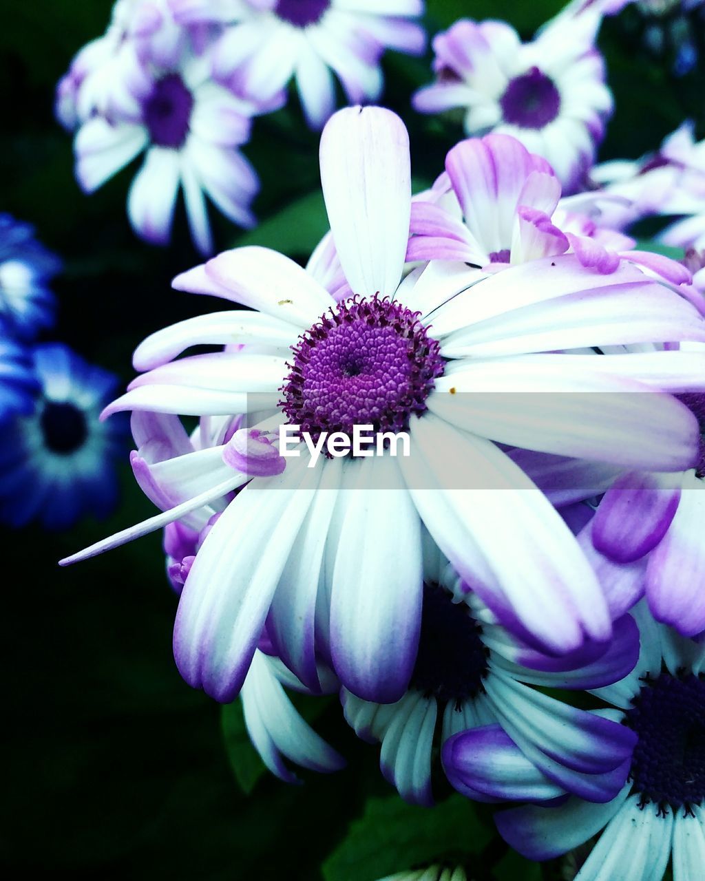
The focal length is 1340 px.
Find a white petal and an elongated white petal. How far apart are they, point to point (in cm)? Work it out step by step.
White petal: at (368, 195), depth ≈ 11.6 cm
Elongated white petal: at (569, 412), depth ≈ 9.9 cm
Offset in the image plane ≈ 2.4 cm
Depth offset = 11.6 − 9.9 = 1.7 cm
Straight-line distance = √(offset in the image plane² + depth offset²) = √(2.4² + 1.7²) = 2.9 cm
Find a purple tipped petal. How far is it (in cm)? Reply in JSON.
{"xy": [556, 826], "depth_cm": 10.9}
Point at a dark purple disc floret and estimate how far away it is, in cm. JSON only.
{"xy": [361, 369], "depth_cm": 11.4}
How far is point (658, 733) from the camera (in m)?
0.114
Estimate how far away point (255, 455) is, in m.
0.105
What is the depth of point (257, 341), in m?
0.116
